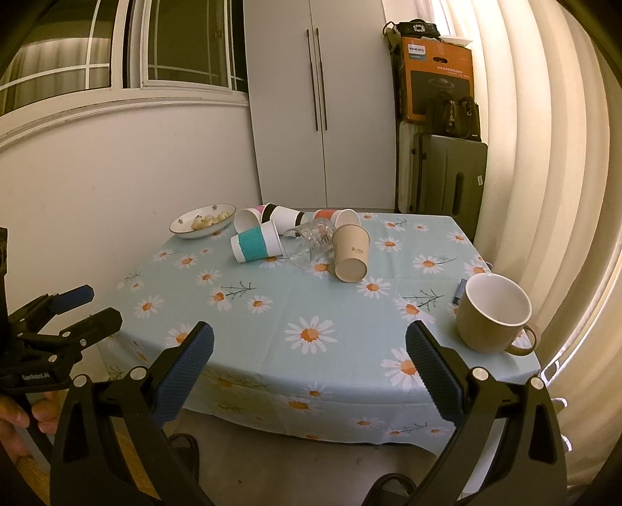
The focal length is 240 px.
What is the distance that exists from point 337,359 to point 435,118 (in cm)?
119.1

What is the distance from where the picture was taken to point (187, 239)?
591 mm

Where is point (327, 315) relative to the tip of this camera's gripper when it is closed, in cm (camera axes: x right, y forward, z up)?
(2.6, 19.9, -4.3)

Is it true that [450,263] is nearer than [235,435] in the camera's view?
Yes

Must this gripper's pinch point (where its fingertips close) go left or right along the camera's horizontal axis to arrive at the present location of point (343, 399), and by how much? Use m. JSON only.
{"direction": "right", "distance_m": 0.040}

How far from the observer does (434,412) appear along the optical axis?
0.735 feet

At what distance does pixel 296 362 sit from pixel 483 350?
230 mm

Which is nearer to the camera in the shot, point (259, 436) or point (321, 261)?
point (321, 261)

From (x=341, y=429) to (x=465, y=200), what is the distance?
1181 mm

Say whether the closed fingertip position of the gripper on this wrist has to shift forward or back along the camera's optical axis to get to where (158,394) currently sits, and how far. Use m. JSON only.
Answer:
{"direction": "back", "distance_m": 0.071}

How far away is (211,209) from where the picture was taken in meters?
0.714

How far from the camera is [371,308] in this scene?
32.9 cm

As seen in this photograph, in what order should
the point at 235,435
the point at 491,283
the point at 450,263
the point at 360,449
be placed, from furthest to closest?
the point at 235,435 > the point at 360,449 > the point at 450,263 > the point at 491,283

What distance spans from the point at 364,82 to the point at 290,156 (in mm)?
755

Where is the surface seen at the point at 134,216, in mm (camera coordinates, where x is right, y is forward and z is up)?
(-655, 718, 156)

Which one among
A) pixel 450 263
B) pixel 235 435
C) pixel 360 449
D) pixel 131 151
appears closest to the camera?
pixel 450 263

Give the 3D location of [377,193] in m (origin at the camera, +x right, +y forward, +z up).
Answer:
(0.498, 1.617, 0.466)

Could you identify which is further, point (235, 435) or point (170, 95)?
point (170, 95)

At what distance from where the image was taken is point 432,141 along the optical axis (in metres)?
0.916

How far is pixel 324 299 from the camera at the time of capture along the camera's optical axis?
35.5cm

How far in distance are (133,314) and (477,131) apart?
4.879ft

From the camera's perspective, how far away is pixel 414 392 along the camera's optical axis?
0.692ft

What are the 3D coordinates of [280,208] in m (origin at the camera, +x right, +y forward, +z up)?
(-0.062, 0.530, 0.112)

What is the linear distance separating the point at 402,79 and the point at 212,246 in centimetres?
137.8

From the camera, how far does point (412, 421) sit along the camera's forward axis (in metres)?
0.248

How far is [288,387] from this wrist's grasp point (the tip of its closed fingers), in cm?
16.5

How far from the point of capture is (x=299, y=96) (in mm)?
1352
